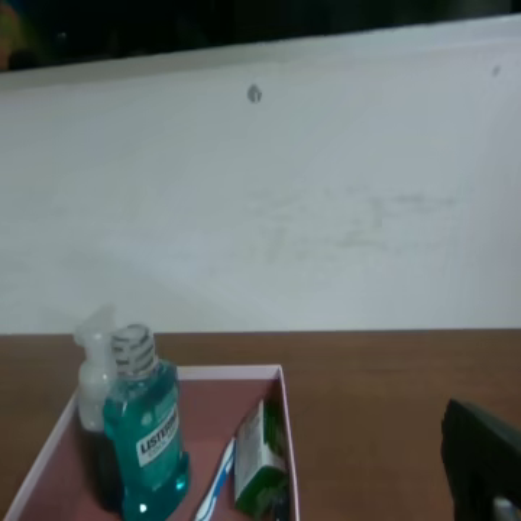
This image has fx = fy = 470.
how far sideways is the toothbrush from the tool tip
=> Right: 2.7 cm.
Which way must you shift to be aligned with the teal mouthwash bottle: left or right?
=> Left.
How much should the hand move up or down, in its own frame, to line up with the toothbrush?
=> Down: 29.2 cm.
Is the gripper going to be short of the teal mouthwash bottle even after moving 30 cm in the direction it points? Answer yes or no.
=> No.
Project the fingertip-to-toothbrush vector onto the approach axis: how long is it?
=> ~24.6 cm.
